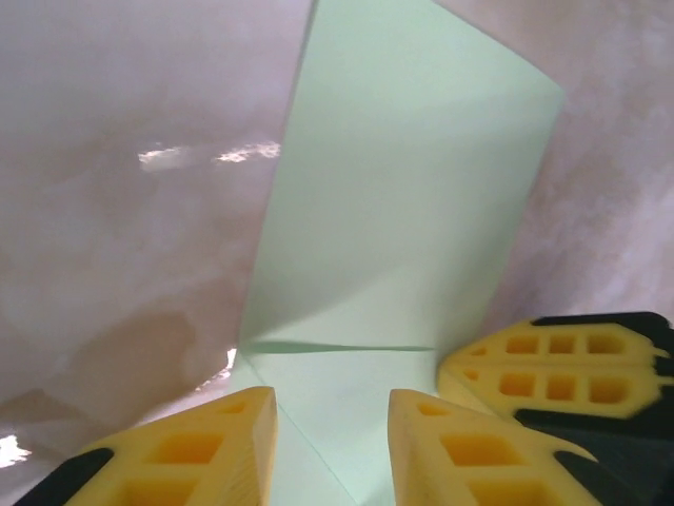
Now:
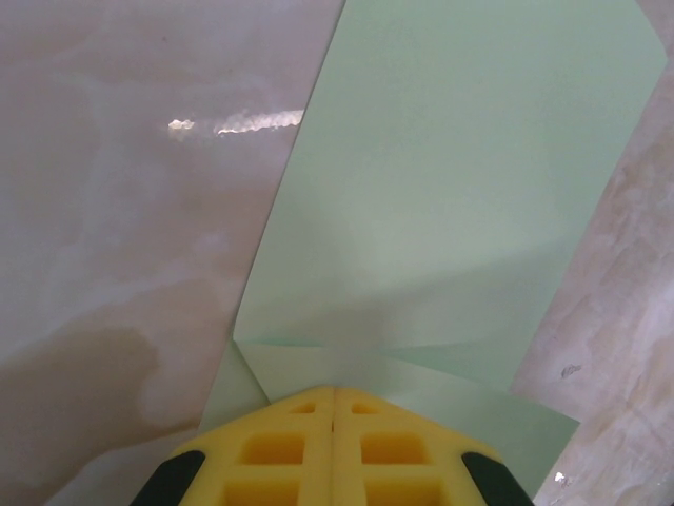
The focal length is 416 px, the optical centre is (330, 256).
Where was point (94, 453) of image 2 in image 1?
[150, 405]
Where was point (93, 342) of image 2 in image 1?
[152, 321]
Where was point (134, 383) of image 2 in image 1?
[179, 352]
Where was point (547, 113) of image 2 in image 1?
[481, 146]
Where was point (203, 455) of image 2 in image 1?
on the gripper
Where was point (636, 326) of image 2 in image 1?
hidden
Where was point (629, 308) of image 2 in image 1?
[575, 301]
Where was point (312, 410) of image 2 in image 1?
moved
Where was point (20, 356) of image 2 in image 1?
[106, 330]
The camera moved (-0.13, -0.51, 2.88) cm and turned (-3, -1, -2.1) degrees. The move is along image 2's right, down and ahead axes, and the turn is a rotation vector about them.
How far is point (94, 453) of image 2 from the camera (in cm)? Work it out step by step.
Same point in image 1: (150, 405)
Lens distortion: small
With the camera's turn undone = (150, 405) rotated by (3, 1, 2.1) degrees = (157, 374)
Parallax in y = 374 - 453 = -79 px
Pixels from centre = 374 - 256 = 118 px
Depth = (focal length × move down - pixels from centre × move ahead) / parallax = (416 × (-0.51) - 118 × 2.88) / (-79) = (-212.16 - 339.84) / (-79) = -552 / (-79) = 7.0 cm
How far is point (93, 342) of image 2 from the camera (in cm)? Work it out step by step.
Same point in image 1: (152, 321)
Lens distortion: small
With the camera's turn undone = (152, 321) rotated by (3, 1, 2.1) degrees = (160, 292)
Parallax in x = 160 - 93 = 67 px
Pixels from centre = 160 - 330 = -170 px
Depth = (focal length × move right - pixels from centre × move ahead) / parallax = (416 × (-0.13) - (-170) × 2.88) / 67 = (-54.08 - (-489.6)) / 67 = 435.52 / 67 = 6.5 cm
